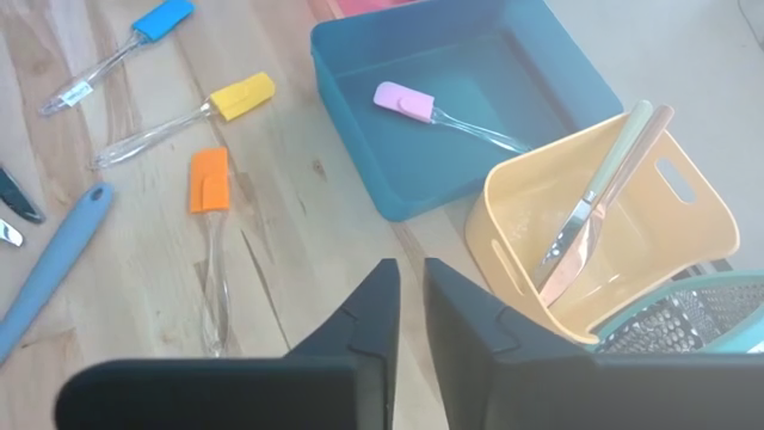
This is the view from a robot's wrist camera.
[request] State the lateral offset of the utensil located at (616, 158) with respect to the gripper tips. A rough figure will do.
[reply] 19 cm to the right.
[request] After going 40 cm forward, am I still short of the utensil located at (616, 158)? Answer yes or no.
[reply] no
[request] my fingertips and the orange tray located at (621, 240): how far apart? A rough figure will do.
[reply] I estimate 36 cm.
